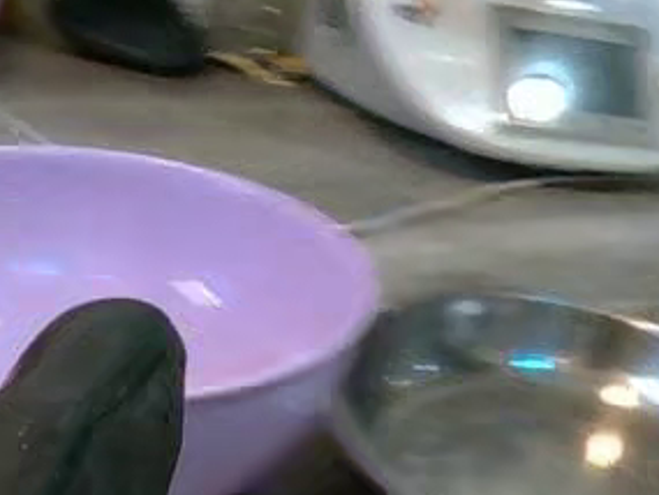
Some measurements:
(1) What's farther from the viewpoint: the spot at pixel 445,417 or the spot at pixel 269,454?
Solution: spot at pixel 445,417
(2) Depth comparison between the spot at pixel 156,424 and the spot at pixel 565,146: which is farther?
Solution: spot at pixel 565,146
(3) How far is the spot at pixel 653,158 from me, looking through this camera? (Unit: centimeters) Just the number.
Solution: 60.0
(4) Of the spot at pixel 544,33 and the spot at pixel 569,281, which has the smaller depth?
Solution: spot at pixel 569,281
